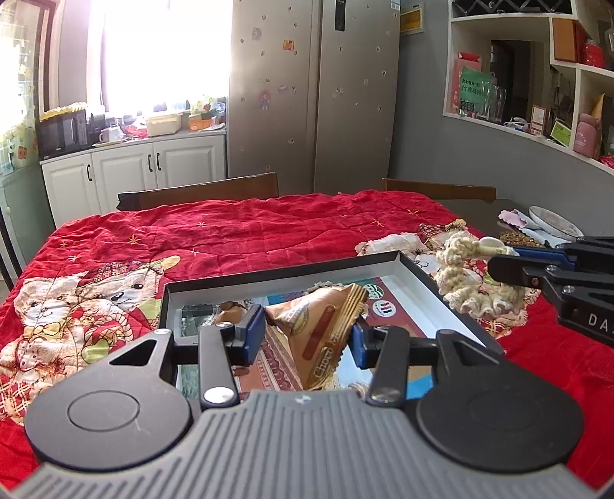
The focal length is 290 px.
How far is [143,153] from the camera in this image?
1.49m

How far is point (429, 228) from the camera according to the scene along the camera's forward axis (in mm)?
542

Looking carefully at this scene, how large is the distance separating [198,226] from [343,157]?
1.15m

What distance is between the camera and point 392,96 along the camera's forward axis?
1.39 m

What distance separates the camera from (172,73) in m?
1.66

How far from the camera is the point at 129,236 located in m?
0.46

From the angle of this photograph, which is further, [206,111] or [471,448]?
[206,111]

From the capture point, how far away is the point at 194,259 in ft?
1.38

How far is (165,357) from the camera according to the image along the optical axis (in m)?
0.08

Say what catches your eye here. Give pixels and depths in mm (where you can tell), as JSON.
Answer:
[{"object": "brown triangular snack packet", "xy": [322, 327], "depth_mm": 133}, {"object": "cord", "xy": [460, 264]}, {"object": "small brown wrapped sweet", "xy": [230, 309]}, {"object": "shallow black box", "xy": [407, 264], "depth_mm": 380}, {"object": "plate", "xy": [556, 223]}, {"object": "red bear-print quilt", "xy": [230, 238], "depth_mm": 478}]

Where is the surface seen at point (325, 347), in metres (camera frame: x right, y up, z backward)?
(0.010, -0.049, -0.130)

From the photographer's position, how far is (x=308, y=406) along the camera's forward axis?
0.181 feet

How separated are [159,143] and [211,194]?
3.528 feet

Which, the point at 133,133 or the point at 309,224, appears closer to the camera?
the point at 309,224

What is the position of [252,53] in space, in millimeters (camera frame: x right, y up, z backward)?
(-244, 897, -1111)

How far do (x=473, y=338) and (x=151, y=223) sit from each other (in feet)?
1.87

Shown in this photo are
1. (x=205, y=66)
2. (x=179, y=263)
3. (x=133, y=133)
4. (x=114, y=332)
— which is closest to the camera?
(x=114, y=332)

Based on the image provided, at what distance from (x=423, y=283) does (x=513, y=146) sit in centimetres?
92.4
